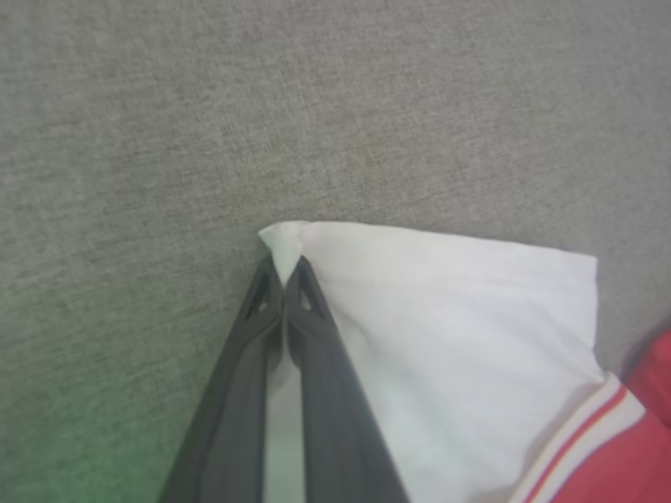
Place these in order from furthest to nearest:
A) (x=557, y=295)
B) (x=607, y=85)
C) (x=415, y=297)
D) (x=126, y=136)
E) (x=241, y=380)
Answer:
(x=607, y=85)
(x=557, y=295)
(x=415, y=297)
(x=126, y=136)
(x=241, y=380)

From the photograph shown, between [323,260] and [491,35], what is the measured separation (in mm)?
118

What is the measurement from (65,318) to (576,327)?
17.5 cm

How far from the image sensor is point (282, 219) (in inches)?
4.07

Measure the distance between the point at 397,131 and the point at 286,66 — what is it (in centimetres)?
4.3

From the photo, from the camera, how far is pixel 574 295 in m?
0.143

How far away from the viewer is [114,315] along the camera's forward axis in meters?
0.086

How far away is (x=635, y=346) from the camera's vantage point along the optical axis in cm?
16.6

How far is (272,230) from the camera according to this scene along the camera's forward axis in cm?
10.2

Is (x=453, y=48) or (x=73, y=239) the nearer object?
(x=73, y=239)

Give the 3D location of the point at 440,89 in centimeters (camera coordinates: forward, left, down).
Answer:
(12.9, -3.9, -6.0)

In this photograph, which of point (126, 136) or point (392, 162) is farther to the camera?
point (392, 162)

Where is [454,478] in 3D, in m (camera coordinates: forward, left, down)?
(0.115, -0.038, 0.073)

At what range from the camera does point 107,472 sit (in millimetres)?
84

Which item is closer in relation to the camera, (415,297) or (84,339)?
(84,339)

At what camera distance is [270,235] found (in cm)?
10.1

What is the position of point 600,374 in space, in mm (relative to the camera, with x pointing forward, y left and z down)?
(143, -104, 49)

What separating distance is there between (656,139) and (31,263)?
0.869 ft

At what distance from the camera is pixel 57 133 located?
8.3 centimetres

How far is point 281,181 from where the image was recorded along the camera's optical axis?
10.4cm

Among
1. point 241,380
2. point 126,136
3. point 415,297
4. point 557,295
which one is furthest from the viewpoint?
point 557,295

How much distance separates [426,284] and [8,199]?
0.122 m

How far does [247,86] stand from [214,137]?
0.020 metres
